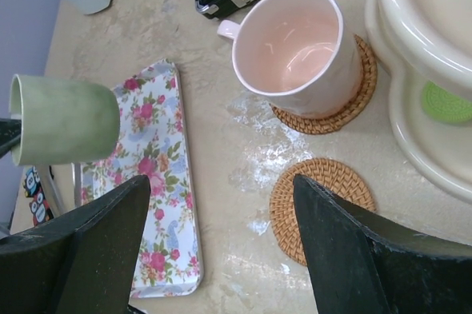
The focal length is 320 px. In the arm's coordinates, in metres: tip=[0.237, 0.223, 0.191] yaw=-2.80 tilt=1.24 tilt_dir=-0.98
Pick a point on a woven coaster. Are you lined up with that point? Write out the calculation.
Woven coaster: pixel (338, 177)
Where the gripper would land if it went straight down: (332, 207)
Gap right in the image ≈ 0.009 m
Gap up in the image ≈ 0.025 m
Image right, in the arm's axes = (cos(yaw), sin(yaw)) = (cos(-2.80), sin(-2.80)) = (-0.942, -0.335)
Image up, in the arm's axes = (-sin(yaw), cos(yaw)) = (0.335, -0.942)
Move = gap right × image right + gap up × image up = 0.009 × (-0.942, -0.335) + 0.025 × (0.335, -0.942) = (0.000, -0.027) m
New position = tip + move = (0.237, 0.223) + (0.000, -0.027) = (0.237, 0.196) m
Length of the move = √(0.000² + (-0.027)²) = 0.027 m
Lined up (within 0.02 m)? 0.027 ≥ 0.02, so no
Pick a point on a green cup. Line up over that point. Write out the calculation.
Green cup: pixel (69, 116)
Where the gripper would land if it went straight down: (332, 207)
Gap right in the image ≈ -0.180 m
Gap up in the image ≈ 0.079 m
Image right, in the arm's axes = (cos(yaw), sin(yaw)) = (cos(-2.80), sin(-2.80)) = (-0.942, -0.335)
Image up, in the arm's axes = (-sin(yaw), cos(yaw)) = (0.335, -0.942)
Move = gap right × image right + gap up × image up = -0.180 × (-0.942, -0.335) + 0.079 × (0.335, -0.942) = (0.196, -0.014) m
New position = tip + move = (0.237, 0.223) + (0.196, -0.014) = (0.433, 0.209) m
Length of the move = √(0.196² + (-0.014)²) = 0.196 m
Lined up before the move (within 0.02 m)? 0.196 ≥ 0.02, so no
